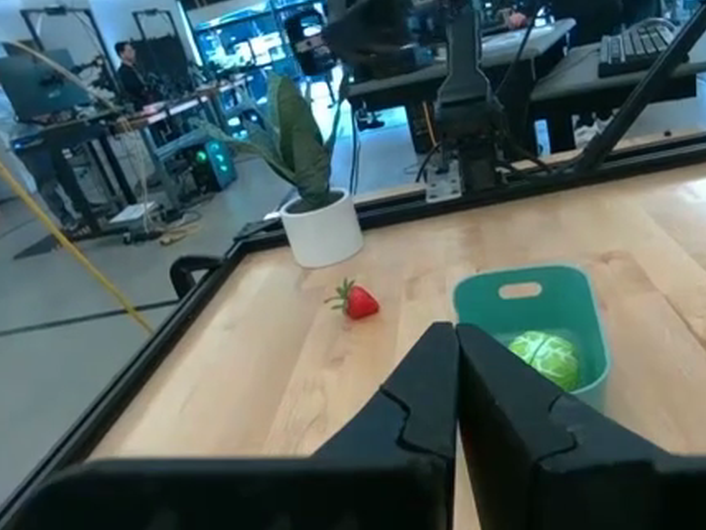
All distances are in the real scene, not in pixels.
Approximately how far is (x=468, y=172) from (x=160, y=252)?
3613 mm

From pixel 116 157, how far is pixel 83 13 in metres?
1.237

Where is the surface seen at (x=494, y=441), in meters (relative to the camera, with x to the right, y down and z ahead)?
(0.020, 0.025, 0.075)

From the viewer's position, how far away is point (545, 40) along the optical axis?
1.117 metres

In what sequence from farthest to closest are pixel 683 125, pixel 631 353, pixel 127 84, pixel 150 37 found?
1. pixel 150 37
2. pixel 127 84
3. pixel 683 125
4. pixel 631 353

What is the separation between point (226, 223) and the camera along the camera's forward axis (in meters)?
3.940

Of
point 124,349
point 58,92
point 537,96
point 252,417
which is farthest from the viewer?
point 58,92

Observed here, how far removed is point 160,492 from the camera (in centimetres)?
3.7

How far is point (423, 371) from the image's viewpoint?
0.267ft

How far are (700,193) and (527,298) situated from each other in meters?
0.325

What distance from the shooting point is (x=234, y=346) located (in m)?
0.567

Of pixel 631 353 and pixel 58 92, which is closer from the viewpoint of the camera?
pixel 631 353

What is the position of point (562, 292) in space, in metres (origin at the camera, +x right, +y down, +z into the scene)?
(0.163, 0.021, 0.401)

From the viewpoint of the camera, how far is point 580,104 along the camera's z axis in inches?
38.80

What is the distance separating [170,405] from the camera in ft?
1.630

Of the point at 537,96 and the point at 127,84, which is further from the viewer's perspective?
the point at 127,84

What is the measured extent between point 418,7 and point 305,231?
0.318 metres

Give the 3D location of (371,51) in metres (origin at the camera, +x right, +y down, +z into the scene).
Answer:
(0.016, -0.176, 0.438)

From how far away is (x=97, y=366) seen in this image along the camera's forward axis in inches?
104.46

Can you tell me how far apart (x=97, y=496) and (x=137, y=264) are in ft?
13.589

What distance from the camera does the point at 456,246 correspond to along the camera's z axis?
0.635 m

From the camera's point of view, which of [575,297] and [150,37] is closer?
[575,297]

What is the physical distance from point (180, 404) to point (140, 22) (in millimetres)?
5083
